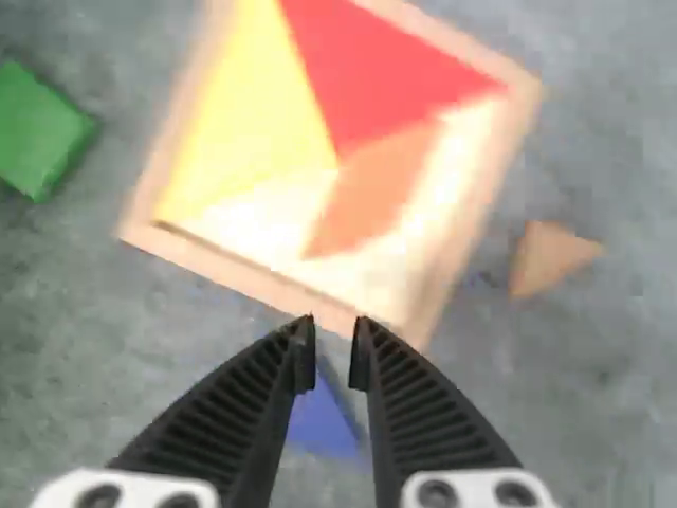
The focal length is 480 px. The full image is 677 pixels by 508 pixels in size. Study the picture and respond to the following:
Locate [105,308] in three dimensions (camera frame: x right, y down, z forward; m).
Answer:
(-0.092, 0.024, 0.194)

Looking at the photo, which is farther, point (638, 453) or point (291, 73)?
point (638, 453)

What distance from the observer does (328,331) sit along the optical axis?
0.663 feet

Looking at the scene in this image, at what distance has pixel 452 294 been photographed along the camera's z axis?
206mm

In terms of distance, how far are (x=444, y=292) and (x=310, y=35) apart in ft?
0.375

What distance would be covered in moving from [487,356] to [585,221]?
0.229ft

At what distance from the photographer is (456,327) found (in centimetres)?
20.8

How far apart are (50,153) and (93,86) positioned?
0.033 m

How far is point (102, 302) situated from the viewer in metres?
0.194

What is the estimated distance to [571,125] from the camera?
0.633ft

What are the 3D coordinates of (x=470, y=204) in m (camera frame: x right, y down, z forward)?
(0.055, -0.018, 0.193)

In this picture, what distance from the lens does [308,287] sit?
0.193m

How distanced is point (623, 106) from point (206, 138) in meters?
0.165

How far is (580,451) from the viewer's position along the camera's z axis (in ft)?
0.714

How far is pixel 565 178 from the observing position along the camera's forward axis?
0.196 m

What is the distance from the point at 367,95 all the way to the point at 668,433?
0.671ft

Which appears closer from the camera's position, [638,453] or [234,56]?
[234,56]

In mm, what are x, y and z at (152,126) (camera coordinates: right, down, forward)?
(-72, -49, 190)

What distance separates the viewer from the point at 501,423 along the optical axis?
0.698ft

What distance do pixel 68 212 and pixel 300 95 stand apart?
0.102m
